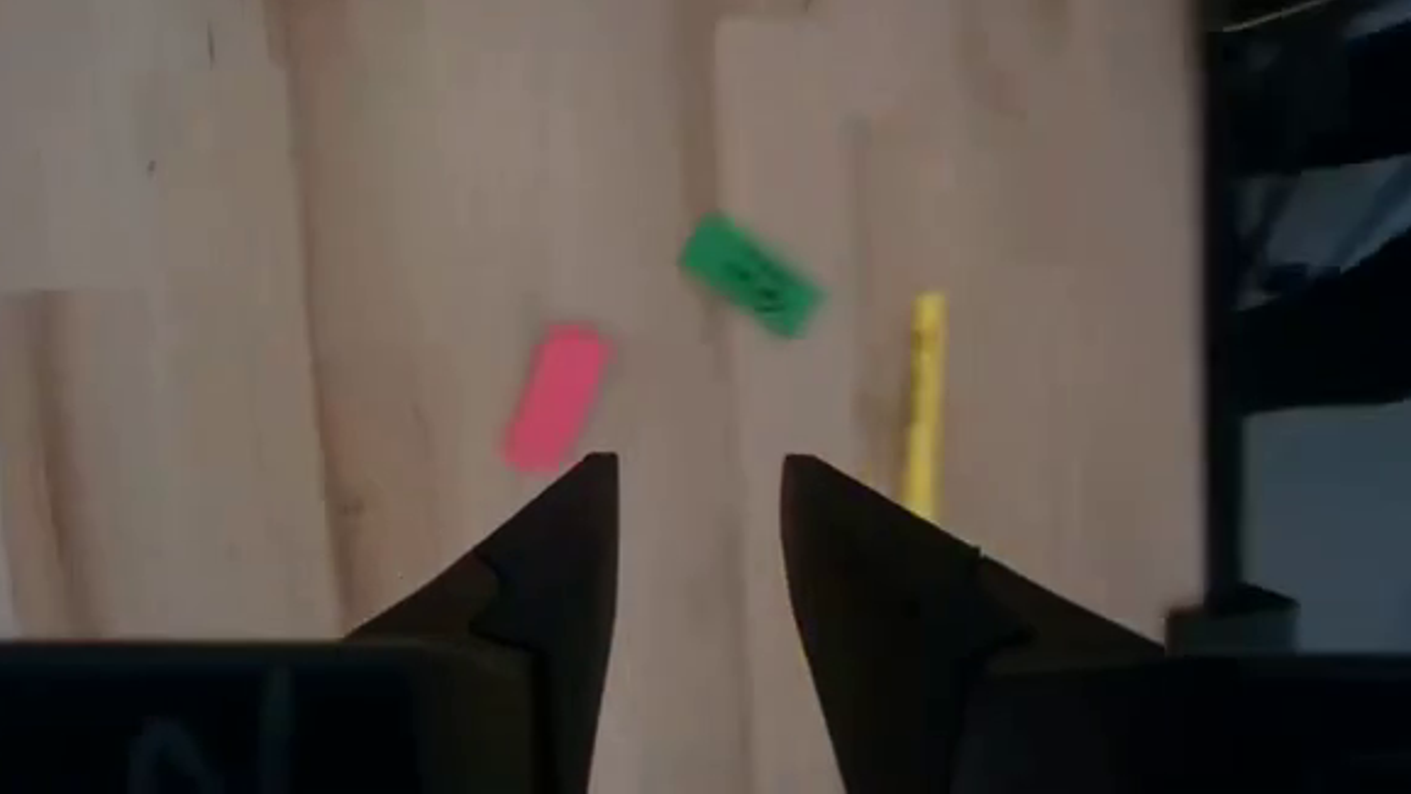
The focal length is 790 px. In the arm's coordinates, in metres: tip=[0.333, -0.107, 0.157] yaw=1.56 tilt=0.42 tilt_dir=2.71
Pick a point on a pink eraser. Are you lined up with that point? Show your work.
Pink eraser: pixel (574, 353)
Going straight down, the gripper lands at: (589, 433)
Gap right in the picture: about -0.006 m
Gap up in the picture: about 0.027 m
Picture right, in the arm's axes = (cos(yaw), sin(yaw)) = (cos(1.56), sin(1.56)) = (0.011, 1.000)
Picture up, in the arm's axes = (-sin(yaw), cos(yaw)) = (-1.000, 0.011)
Move = gap right * picture right + gap up * picture up = -0.006 * (0.011, 1.000) + 0.027 * (-1.000, 0.011) = (-0.027, -0.006) m
New position = tip + move = (0.333, -0.107) + (-0.027, -0.006) = (0.306, -0.113) m
Length of the move = sqrt((-0.027)^2 + (-0.006)^2) = 0.028 m
Lined up (within 0.02 m)? 0.028 >= 0.02, so no
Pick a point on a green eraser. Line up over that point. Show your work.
Green eraser: pixel (726, 257)
Going straight down, the gripper lands at: (589, 433)
Gap right in the picture: about 0.045 m
Gap up in the picture: about 0.059 m
Picture right, in the arm's axes = (cos(yaw), sin(yaw)) = (cos(1.56), sin(1.56)) = (0.011, 1.000)
Picture up, in the arm's axes = (-sin(yaw), cos(yaw)) = (-1.000, 0.011)
Move = gap right * picture right + gap up * picture up = 0.045 * (0.011, 1.000) + 0.059 * (-1.000, 0.011) = (-0.059, 0.046) m
New position = tip + move = (0.333, -0.107) + (-0.059, 0.046) = (0.274, -0.061) m
Length of the move = sqrt((-0.059)^2 + 0.046^2) = 0.075 m
Lined up already (within 0.02 m)? 0.075 >= 0.02, so no
